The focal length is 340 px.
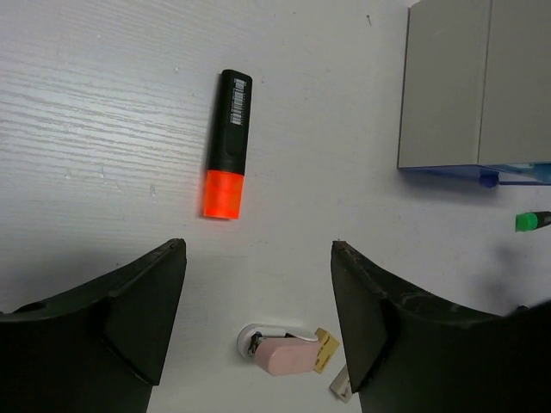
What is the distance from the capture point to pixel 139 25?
0.698 ft

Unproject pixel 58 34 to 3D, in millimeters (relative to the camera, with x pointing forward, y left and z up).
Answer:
(191, 121, 100)

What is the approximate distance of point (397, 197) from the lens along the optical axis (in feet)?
1.175

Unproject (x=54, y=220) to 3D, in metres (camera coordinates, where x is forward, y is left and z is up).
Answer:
(0.196, 0.125, -0.006)

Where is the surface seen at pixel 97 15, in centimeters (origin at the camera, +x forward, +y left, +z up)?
(20.1, 10.3, 11.7)

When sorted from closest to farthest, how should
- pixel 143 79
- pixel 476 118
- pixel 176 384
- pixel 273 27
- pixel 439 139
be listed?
1. pixel 143 79
2. pixel 176 384
3. pixel 273 27
4. pixel 476 118
5. pixel 439 139

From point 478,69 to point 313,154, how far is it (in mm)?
159

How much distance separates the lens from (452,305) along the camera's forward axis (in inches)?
3.02

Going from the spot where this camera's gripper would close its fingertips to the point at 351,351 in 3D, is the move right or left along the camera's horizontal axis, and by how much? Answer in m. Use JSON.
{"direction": "right", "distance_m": 0.032}

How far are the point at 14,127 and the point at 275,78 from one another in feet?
0.584

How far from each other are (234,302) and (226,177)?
3.86 inches

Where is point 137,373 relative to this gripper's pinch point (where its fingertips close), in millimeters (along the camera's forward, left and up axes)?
(-54, 32, -30)

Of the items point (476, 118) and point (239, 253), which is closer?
point (239, 253)

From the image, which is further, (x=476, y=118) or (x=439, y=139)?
(x=439, y=139)

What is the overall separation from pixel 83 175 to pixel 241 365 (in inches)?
7.17

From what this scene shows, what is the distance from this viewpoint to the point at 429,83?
0.326 m

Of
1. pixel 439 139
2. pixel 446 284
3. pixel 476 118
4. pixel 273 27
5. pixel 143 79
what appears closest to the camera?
pixel 143 79

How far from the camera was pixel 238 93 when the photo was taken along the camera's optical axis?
236mm

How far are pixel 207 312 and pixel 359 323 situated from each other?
0.173m

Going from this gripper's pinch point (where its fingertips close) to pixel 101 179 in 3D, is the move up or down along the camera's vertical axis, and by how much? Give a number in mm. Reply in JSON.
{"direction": "up", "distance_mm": 36}

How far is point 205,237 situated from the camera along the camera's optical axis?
0.807 feet

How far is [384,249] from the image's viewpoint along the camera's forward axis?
352 mm

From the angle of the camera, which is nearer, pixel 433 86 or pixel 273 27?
pixel 273 27

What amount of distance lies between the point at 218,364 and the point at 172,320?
14.9cm

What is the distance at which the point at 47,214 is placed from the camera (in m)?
0.194

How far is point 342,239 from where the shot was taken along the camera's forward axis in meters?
0.319

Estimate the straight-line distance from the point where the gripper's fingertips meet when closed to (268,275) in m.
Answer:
0.133
